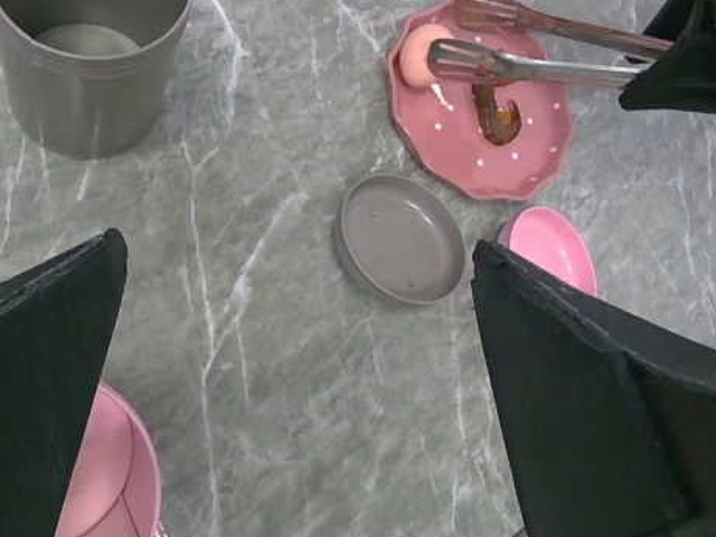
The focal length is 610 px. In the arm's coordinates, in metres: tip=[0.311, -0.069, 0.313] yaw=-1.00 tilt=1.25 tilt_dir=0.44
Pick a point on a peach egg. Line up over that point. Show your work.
Peach egg: pixel (418, 75)
Going straight down, the gripper lands at: (159, 345)
Error right in the image ≈ 0.190 m
Error up in the image ≈ 0.230 m
Image right, in the arm's axes = (cos(yaw), sin(yaw)) = (cos(-1.00), sin(-1.00)) = (0.540, -0.841)
Image up, in the arm's axes = (-sin(yaw), cos(yaw)) = (0.841, 0.540)
Move = error right × image right + error up × image up = 0.190 × (0.540, -0.841) + 0.230 × (0.841, 0.540) = (0.296, -0.036) m
Target = tip + move = (0.311, -0.069) + (0.296, -0.036) = (0.607, -0.105) m
Length of the move = √(0.296² + (-0.036)²) = 0.298 m
Lined up already (within 0.02 m)? 0.298 ≥ 0.02, so no
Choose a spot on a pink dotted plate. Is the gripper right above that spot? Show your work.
Pink dotted plate: pixel (435, 120)
Going straight down, the gripper lands at: (159, 345)
Error right in the image ≈ 0.219 m
Error up in the image ≈ 0.203 m
Image right, in the arm's axes = (cos(yaw), sin(yaw)) = (cos(-1.00), sin(-1.00)) = (0.540, -0.841)
Image up, in the arm's axes = (-sin(yaw), cos(yaw)) = (0.841, 0.540)
Move = error right × image right + error up × image up = 0.219 × (0.540, -0.841) + 0.203 × (0.841, 0.540) = (0.289, -0.075) m
Target = tip + move = (0.311, -0.069) + (0.289, -0.075) = (0.600, -0.144) m
Length of the move = √(0.289² + (-0.075)²) = 0.299 m
Lined up (within 0.02 m)? 0.299 ≥ 0.02, so no
